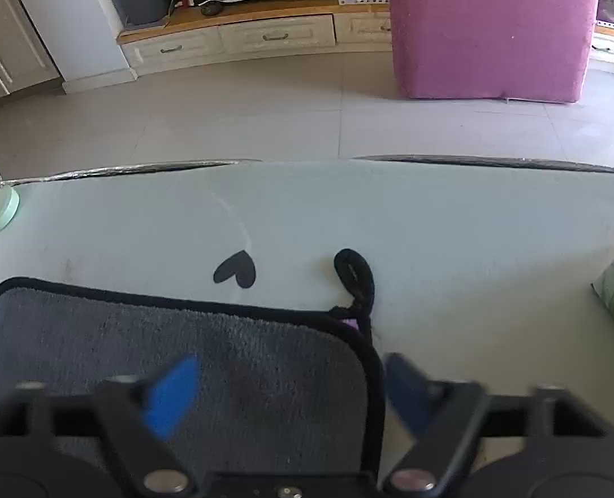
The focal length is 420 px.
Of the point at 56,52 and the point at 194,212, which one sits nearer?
the point at 194,212

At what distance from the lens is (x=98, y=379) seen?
22.1 centimetres

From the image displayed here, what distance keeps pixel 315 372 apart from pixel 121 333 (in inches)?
4.80

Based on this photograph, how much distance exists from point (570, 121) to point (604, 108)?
0.802 ft

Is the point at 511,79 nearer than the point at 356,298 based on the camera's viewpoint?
No

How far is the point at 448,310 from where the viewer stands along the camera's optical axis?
0.224 meters

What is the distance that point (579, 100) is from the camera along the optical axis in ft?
4.457

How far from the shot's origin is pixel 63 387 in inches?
8.57

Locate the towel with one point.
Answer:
[171,350]

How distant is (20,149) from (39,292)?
1959 mm

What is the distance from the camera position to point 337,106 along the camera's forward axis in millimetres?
1462

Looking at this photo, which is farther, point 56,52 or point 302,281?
point 56,52

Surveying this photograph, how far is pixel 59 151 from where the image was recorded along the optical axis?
1603 millimetres

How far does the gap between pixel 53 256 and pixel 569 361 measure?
14.20 inches

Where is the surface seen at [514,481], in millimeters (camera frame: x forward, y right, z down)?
(51, 32, 35)

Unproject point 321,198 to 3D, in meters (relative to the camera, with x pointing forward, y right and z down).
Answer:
(0.278, 0.010, -0.034)

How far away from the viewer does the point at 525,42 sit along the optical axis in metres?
1.183

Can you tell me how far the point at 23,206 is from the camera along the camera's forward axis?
32.6 centimetres
